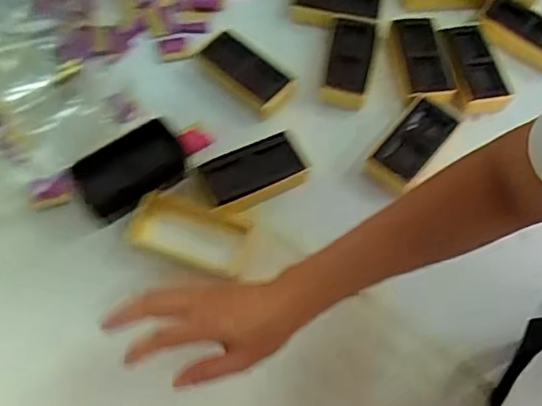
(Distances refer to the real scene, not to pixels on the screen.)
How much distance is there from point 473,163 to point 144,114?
0.381 m

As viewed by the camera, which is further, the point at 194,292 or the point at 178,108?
the point at 178,108

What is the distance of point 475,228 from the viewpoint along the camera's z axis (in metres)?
0.457

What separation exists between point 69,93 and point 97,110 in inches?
1.36

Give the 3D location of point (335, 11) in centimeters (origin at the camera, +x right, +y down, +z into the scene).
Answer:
(7.9, -23.4, 71.1)

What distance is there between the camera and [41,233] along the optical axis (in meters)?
0.592

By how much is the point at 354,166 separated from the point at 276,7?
0.866ft

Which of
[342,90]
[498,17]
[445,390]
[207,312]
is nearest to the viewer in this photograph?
[207,312]

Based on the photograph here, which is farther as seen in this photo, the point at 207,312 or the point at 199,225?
the point at 199,225

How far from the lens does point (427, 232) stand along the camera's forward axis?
462 mm

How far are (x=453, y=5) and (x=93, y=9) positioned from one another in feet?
1.483

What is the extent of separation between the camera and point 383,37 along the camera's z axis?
705mm

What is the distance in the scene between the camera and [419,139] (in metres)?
0.650

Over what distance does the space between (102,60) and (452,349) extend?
0.496 m

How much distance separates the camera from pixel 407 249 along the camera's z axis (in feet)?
1.528

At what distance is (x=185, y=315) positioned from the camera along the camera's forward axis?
0.427 metres

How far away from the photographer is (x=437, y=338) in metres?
0.583

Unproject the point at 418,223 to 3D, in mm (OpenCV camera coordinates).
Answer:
(117, 16, 462)

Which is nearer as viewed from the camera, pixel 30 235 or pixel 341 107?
pixel 30 235

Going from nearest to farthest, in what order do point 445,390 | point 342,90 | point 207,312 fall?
point 207,312 < point 445,390 < point 342,90

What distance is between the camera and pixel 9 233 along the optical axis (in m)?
0.584

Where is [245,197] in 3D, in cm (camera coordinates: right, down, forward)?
(-2.6, -0.5, 60.6)

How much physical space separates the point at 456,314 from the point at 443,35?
0.333 meters
